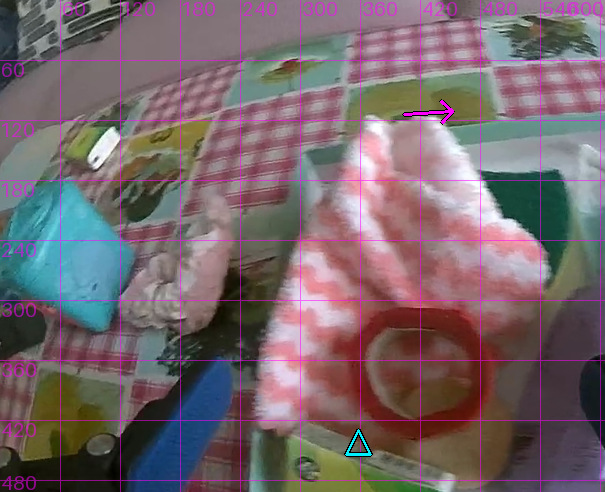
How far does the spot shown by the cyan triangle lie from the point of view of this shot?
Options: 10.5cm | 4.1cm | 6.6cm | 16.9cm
16.9cm
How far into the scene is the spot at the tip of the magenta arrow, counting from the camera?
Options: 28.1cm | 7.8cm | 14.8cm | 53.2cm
28.1cm
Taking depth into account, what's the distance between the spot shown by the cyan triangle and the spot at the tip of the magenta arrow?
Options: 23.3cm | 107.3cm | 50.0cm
23.3cm
